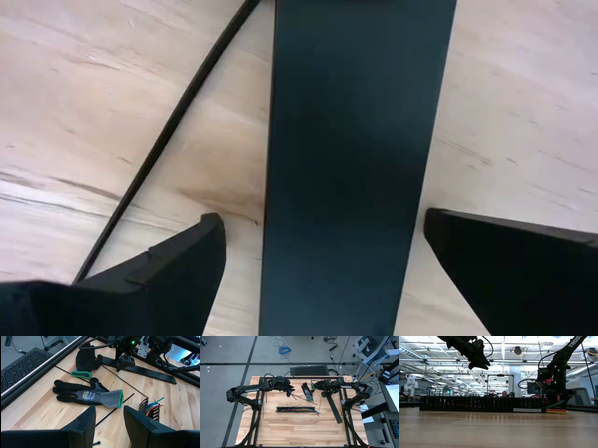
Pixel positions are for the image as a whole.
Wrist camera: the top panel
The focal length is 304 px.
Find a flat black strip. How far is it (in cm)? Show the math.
Pixel: (355, 140)
Edge pixels: (268, 163), (424, 171)
Apparent size = √((424 − 268)² + (171 − 163)²) = 156 px
Real size ≈ 4.7 cm
Depth = focal length × real size / apparent size = 304 × 4.7 / 156 = 9.2 cm
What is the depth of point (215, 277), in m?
0.088
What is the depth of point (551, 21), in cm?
8.1
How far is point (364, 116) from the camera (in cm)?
8.4
